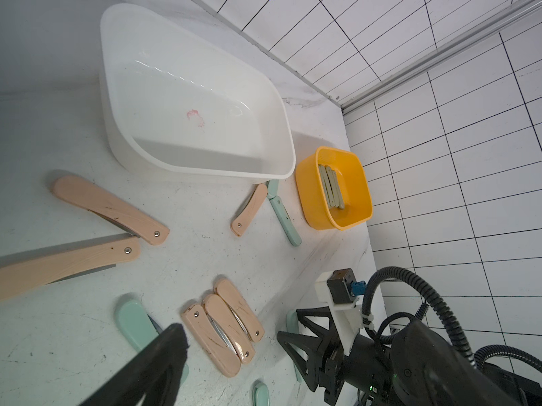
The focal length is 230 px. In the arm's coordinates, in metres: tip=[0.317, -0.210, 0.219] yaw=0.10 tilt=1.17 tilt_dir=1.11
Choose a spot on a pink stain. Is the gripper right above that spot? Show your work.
Pink stain: pixel (193, 114)
Spot straight below the gripper: (124, 324)
Gap right in the picture ≈ 0.017 m
Gap up in the picture ≈ 0.244 m
Picture right, in the arm's axes = (cos(yaw), sin(yaw)) = (cos(0.10), sin(0.10)) = (0.995, 0.100)
Picture up, in the arm's axes = (-sin(yaw), cos(yaw)) = (-0.100, 0.995)
Move = gap right · picture right + gap up · picture up = 0.017 · (0.995, 0.100) + 0.244 · (-0.100, 0.995) = (-0.007, 0.244) m
New position = tip + move = (0.317, -0.210) + (-0.007, 0.244) = (0.310, 0.034) m
Distance to move = √((-0.007)² + 0.244²) = 0.244 m
Lined up (within 0.02 m)? 0.244 ≥ 0.02, so no
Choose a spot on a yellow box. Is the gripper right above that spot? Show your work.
Yellow box: pixel (324, 217)
Spot straight below the gripper: (124, 324)
Gap right in the picture ≈ 0.272 m
Gap up in the picture ≈ 0.165 m
Picture right, in the arm's axes = (cos(yaw), sin(yaw)) = (cos(0.10), sin(0.10)) = (0.995, 0.100)
Picture up, in the arm's axes = (-sin(yaw), cos(yaw)) = (-0.100, 0.995)
Move = gap right · picture right + gap up · picture up = 0.272 · (0.995, 0.100) + 0.165 · (-0.100, 0.995) = (0.254, 0.191) m
New position = tip + move = (0.317, -0.210) + (0.254, 0.191) = (0.571, -0.019) m
Distance to move = √(0.254² + 0.191²) = 0.318 m
Lined up (within 0.02 m)? 0.318 ≥ 0.02, so no
